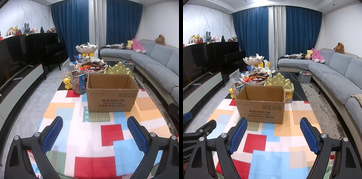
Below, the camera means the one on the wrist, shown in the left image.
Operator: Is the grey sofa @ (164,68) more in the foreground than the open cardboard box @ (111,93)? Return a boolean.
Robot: false
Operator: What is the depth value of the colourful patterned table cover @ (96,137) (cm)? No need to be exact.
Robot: Roughly 31 cm from the viewpoint.
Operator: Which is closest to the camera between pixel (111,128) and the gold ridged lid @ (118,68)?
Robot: Pixel (111,128), by the look of it.
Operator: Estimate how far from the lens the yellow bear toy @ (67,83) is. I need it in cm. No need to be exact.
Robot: I'd estimate 60 cm.
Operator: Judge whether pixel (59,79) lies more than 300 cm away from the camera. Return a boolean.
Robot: false
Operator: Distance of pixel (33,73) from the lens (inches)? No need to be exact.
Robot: It's 51 in away.
